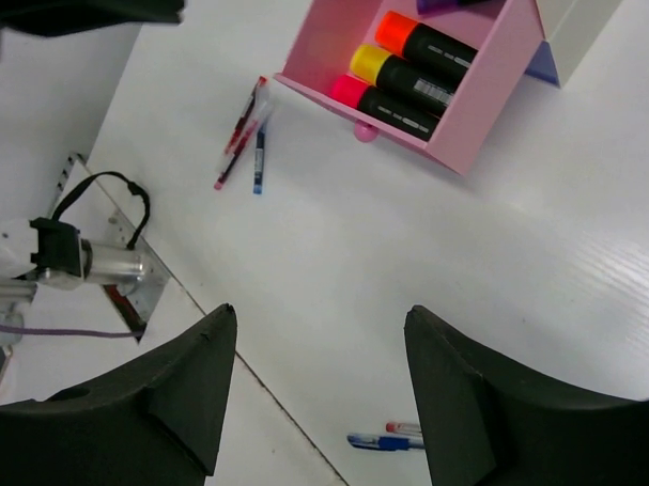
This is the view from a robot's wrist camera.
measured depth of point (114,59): 0.824 m
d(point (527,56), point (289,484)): 0.458 m
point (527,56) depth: 0.266 m
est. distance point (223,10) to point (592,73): 0.509 m
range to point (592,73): 0.337 m
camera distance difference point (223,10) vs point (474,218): 0.248 m
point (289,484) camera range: 0.452 m
